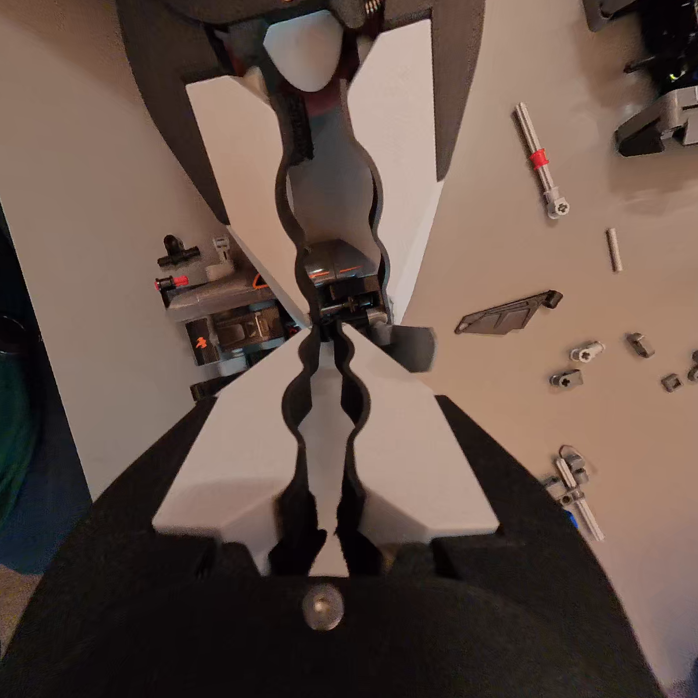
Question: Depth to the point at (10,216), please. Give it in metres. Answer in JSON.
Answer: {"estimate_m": 0.193}

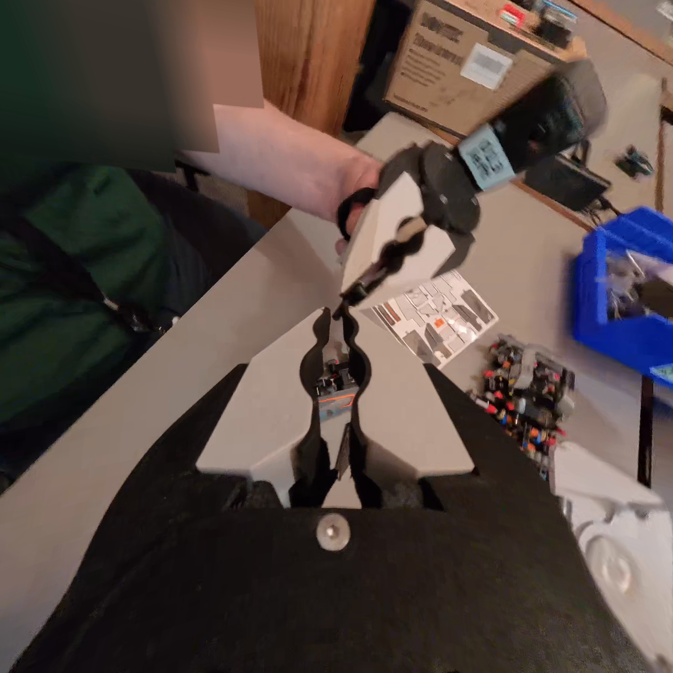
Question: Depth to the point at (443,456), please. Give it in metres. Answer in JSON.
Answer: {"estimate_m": 0.066}

